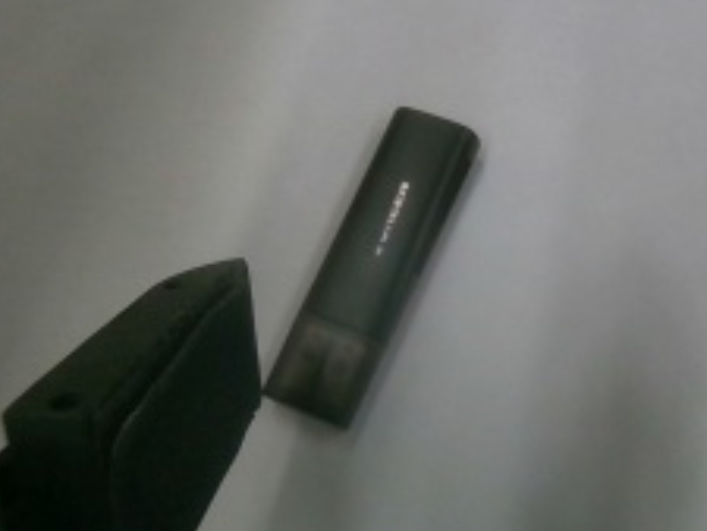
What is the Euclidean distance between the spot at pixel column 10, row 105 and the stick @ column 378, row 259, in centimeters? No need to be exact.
around 9 centimeters
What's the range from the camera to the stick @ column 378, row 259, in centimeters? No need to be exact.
around 13 centimeters
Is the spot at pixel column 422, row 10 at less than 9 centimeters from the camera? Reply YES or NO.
NO
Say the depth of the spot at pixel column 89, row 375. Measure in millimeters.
around 70 millimeters
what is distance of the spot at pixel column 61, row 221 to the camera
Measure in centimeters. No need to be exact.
around 15 centimeters
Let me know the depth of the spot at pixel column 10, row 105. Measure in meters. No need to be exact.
around 0.16 meters
